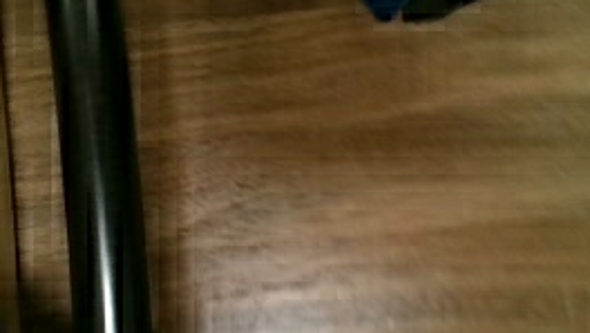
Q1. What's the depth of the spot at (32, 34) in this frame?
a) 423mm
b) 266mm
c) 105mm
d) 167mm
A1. b)

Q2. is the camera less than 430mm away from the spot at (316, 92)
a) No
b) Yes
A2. b)

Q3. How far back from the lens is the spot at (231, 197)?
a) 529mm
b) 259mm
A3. b)

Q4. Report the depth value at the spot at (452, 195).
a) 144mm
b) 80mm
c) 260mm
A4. c)

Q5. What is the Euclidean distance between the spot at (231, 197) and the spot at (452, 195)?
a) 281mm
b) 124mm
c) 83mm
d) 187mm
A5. c)

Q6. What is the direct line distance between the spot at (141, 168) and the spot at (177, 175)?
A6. 14mm

